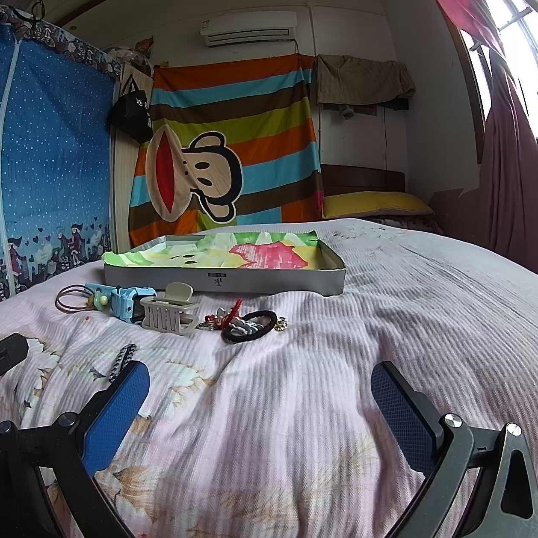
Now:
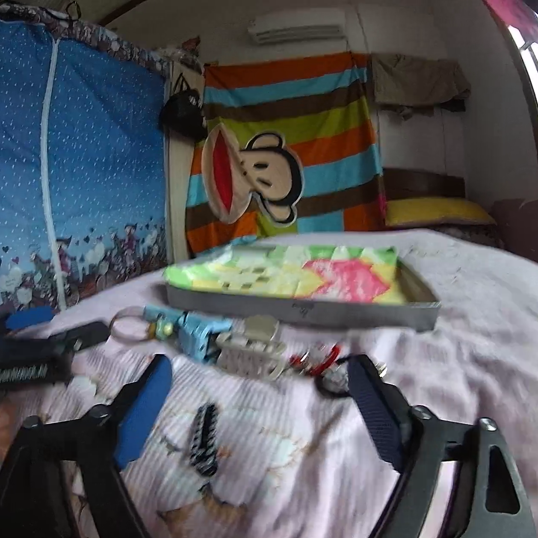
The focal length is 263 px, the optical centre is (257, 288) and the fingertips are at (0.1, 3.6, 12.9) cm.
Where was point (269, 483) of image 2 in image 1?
[170, 398]
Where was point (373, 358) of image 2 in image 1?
[277, 313]
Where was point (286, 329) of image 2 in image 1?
[205, 297]
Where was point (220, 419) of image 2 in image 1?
[136, 354]
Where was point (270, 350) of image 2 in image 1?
[185, 308]
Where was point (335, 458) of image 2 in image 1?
[231, 384]
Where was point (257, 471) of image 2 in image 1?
[162, 389]
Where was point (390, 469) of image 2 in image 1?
[280, 393]
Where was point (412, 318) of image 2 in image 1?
[319, 282]
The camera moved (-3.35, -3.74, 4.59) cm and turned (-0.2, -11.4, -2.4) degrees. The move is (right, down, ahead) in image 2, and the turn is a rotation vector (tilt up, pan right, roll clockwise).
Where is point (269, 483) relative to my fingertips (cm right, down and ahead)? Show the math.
In image 1: (170, 398)
Lens distortion: too large to triangulate
Depth by eye ≈ 11.5 cm
Right of the camera ≈ 0.7 cm
Down from the camera ≈ 10.7 cm
Offset = (right, down, depth) - fingertips = (0.7, 10.7, 11.5) - (0.1, 3.6, 12.9) = (0.6, 7.1, -1.4) cm
Would closing now pinch that exact spot? no
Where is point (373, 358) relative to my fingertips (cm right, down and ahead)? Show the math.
In image 1: (277, 313)
Lens distortion: too large to triangulate
Depth by eye ≈ 22.9 cm
Right of the camera ≈ 11.2 cm
Down from the camera ≈ 6.8 cm
Offset = (right, down, depth) - fingertips = (11.2, 6.8, 22.9) - (0.1, 3.6, 12.9) = (11.1, 3.2, 10.0) cm
Would closing now pinch that exact spot? no
